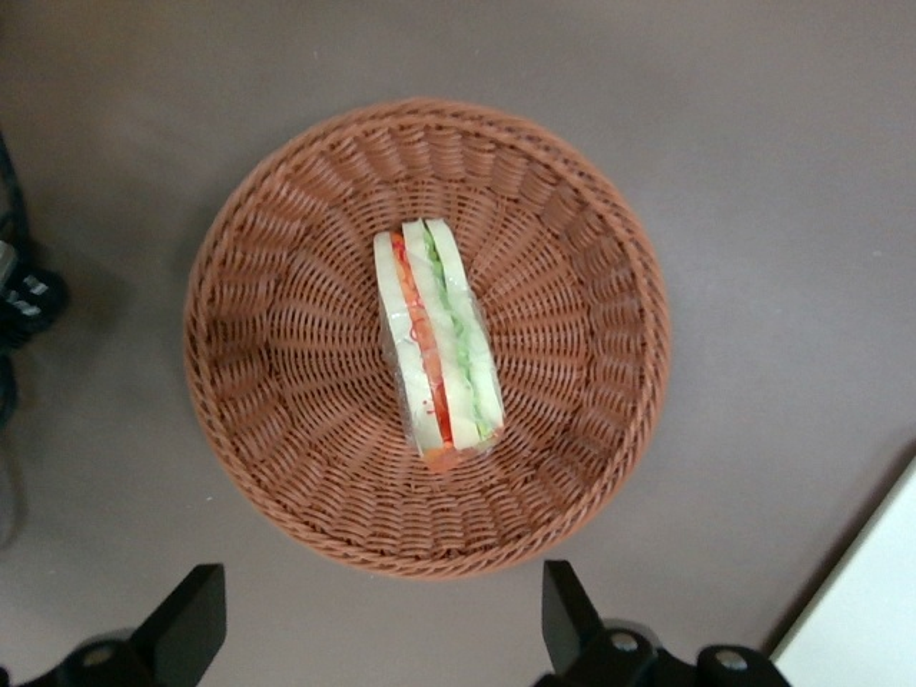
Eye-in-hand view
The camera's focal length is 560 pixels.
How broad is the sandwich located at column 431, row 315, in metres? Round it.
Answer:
0.05 metres
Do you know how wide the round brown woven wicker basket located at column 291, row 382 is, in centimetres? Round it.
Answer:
29 centimetres
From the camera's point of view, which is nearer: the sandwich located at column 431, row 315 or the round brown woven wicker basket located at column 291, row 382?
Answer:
The sandwich
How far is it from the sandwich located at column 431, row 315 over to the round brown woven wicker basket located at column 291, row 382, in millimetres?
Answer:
138 millimetres
